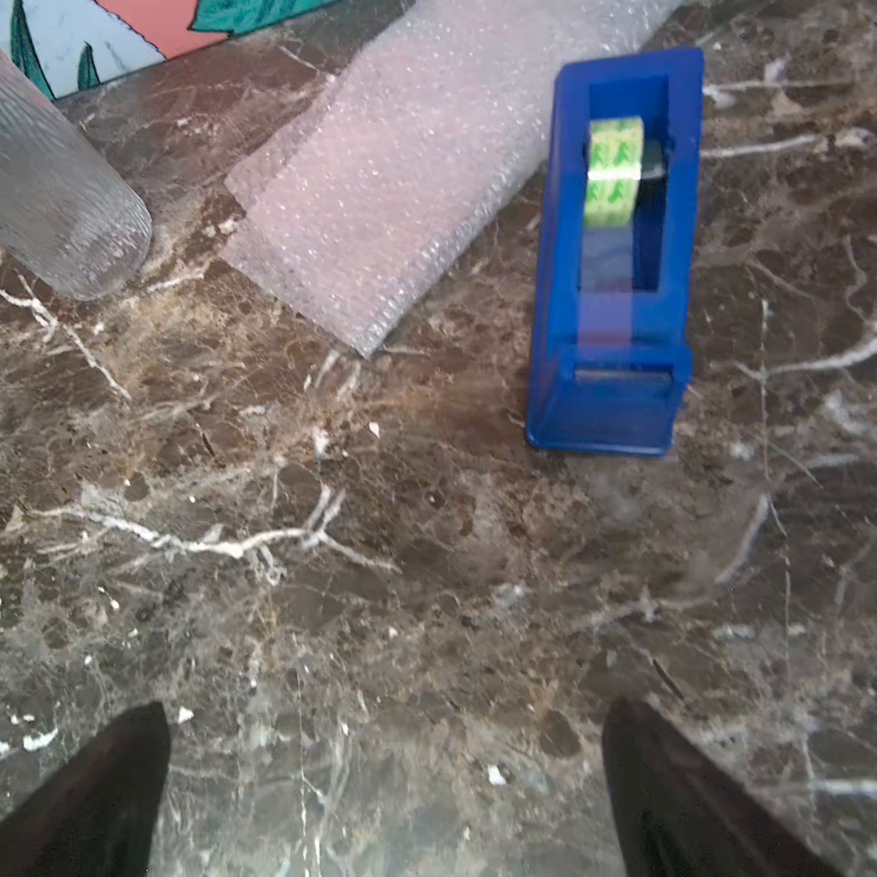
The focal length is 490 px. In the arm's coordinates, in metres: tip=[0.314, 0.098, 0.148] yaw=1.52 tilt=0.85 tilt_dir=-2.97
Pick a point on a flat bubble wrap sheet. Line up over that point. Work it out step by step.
Flat bubble wrap sheet: pixel (412, 191)
Where the gripper would land: (452, 686)
Gap right in the picture ~ -0.012 m
Gap up in the picture ~ 0.253 m
Picture right, in the arm's axes = (cos(yaw), sin(yaw)) = (cos(1.52), sin(1.52)) = (0.051, 0.999)
Picture up, in the arm's axes = (-sin(yaw), cos(yaw)) = (-0.999, 0.051)
Move = gap right * picture right + gap up * picture up = -0.012 * (0.051, 0.999) + 0.253 * (-0.999, 0.051) = (-0.253, 0.001) m
New position = tip + move = (0.314, 0.098) + (-0.253, 0.001) = (0.061, 0.099) m
Distance to move = sqrt((-0.253)**2 + 0.001**2) = 0.253 m
Already lined up (within 0.02 m)? 0.253 >= 0.02, so no
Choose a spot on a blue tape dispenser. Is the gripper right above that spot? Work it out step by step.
Blue tape dispenser: pixel (617, 266)
Where the gripper would land: (452, 686)
Gap right in the picture ~ 0.078 m
Gap up in the picture ~ 0.148 m
Picture right, in the arm's axes = (cos(yaw), sin(yaw)) = (cos(1.52), sin(1.52)) = (0.051, 0.999)
Picture up, in the arm's axes = (-sin(yaw), cos(yaw)) = (-0.999, 0.051)
Move = gap right * picture right + gap up * picture up = 0.078 * (0.051, 0.999) + 0.148 * (-0.999, 0.051) = (-0.144, 0.085) m
New position = tip + move = (0.314, 0.098) + (-0.144, 0.085) = (0.170, 0.183) m
Distance to move = sqrt((-0.144)**2 + 0.085**2) = 0.167 m
Lined up (within 0.02 m)? 0.167 >= 0.02, so no
